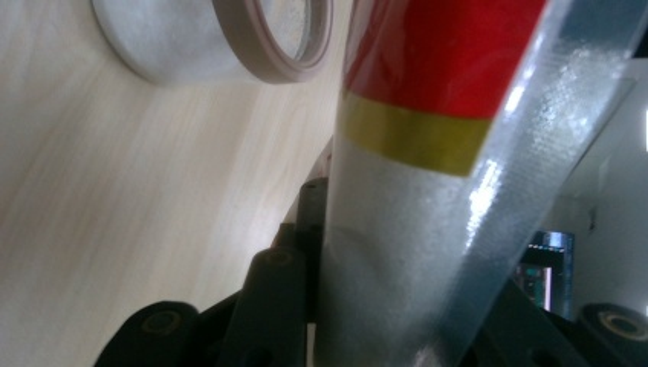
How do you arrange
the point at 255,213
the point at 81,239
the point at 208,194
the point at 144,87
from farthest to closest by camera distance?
the point at 255,213
the point at 208,194
the point at 144,87
the point at 81,239

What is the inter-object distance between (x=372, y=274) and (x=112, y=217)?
0.154 m

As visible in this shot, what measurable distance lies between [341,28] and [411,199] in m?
0.354

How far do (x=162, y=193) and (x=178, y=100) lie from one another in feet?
0.180

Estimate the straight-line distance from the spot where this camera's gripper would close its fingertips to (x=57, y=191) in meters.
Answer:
0.129

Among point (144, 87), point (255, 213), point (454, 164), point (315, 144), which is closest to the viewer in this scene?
point (454, 164)

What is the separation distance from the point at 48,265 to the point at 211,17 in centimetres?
12.7

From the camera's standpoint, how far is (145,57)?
16.1cm

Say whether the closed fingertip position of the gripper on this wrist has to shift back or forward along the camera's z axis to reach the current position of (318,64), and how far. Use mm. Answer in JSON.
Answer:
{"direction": "forward", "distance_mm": 44}

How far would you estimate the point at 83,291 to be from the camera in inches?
6.08

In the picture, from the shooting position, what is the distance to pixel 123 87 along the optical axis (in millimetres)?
165

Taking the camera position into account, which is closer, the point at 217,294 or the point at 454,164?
the point at 454,164

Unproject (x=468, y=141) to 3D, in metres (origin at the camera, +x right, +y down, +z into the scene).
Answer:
(0.022, -0.006, 0.051)

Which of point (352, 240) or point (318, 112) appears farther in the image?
point (318, 112)

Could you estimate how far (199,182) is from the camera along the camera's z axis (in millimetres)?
210

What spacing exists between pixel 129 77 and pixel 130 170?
0.156 feet

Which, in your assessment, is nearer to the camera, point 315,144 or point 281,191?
point 281,191

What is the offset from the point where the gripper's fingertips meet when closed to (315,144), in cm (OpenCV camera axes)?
(-1.7, -4.5, 21.9)

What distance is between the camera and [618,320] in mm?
61

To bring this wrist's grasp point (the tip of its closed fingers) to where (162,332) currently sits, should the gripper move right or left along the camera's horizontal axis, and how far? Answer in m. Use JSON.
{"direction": "left", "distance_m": 0.037}

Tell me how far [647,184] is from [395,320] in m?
1.571

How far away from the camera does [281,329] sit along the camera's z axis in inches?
2.19

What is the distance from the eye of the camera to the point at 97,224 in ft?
0.519

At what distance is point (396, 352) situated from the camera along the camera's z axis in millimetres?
63

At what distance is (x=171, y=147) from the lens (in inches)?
7.54

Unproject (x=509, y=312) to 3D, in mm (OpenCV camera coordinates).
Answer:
(34, 24, 61)

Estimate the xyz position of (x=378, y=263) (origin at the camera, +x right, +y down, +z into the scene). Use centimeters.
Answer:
(1.0, 1.5, 6.0)
